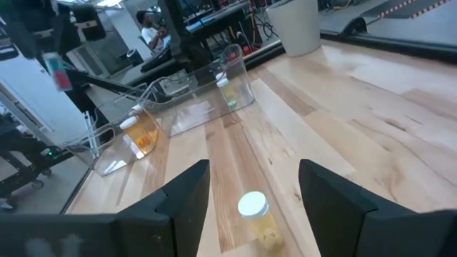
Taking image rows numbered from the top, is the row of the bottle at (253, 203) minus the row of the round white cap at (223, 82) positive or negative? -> positive
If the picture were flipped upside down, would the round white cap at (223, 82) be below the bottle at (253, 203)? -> yes
